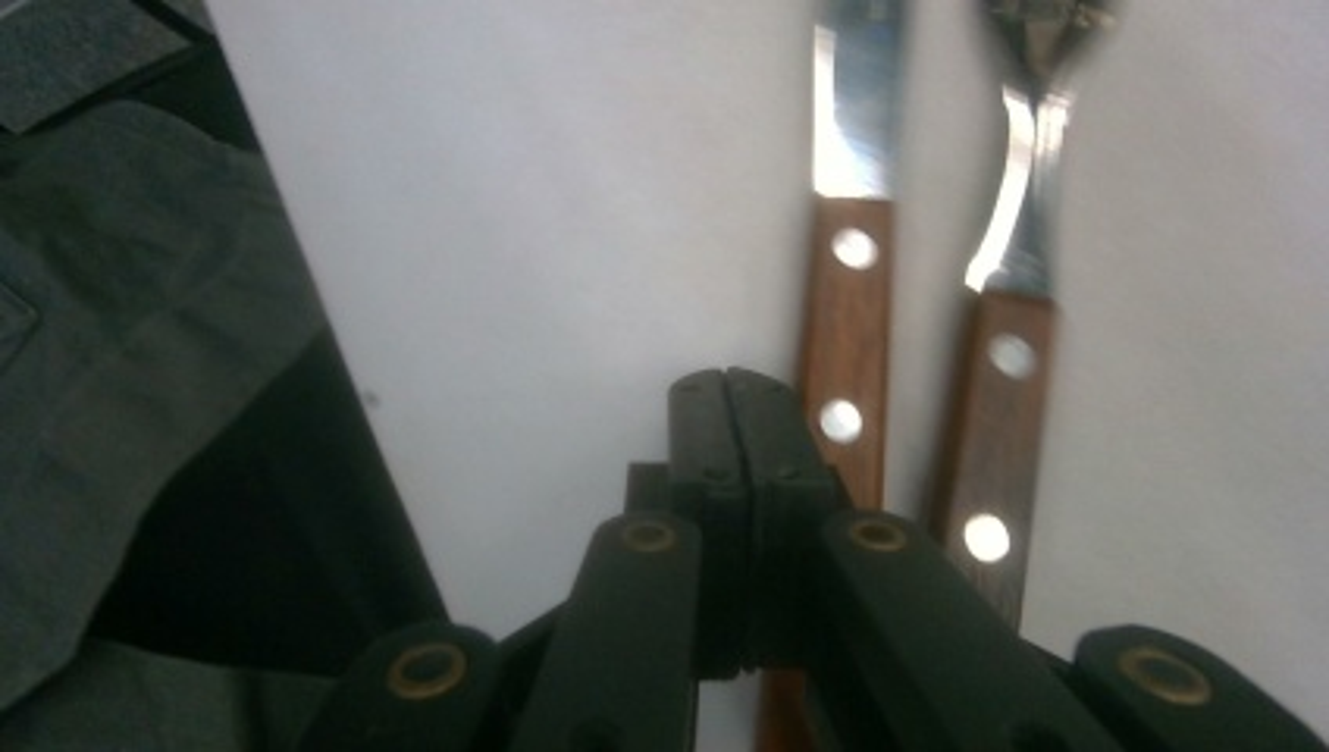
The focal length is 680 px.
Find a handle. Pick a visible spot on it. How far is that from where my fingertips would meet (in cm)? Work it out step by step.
Where the fingertips would meet: pixel (717, 415), depth: about 11.2 cm
Handle: pixel (979, 512), depth: about 10.4 cm
Ahead = object depth - fingertip depth = 10.4 - 11.2 = -0.8 cm
Right of the fingertips: about 3.9 cm
Down from the fingertips: about 1.4 cm
Total distance = sqrt(ahead^2 + right^2 + down^2) = sqrt((-0.8)^2 + 3.9^2 + 1.4^2) = 4.2 cm
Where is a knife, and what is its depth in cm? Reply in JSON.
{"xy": [857, 36], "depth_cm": 12.2}
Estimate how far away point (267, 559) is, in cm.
16.1
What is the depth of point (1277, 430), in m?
0.10
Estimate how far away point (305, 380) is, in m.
0.17
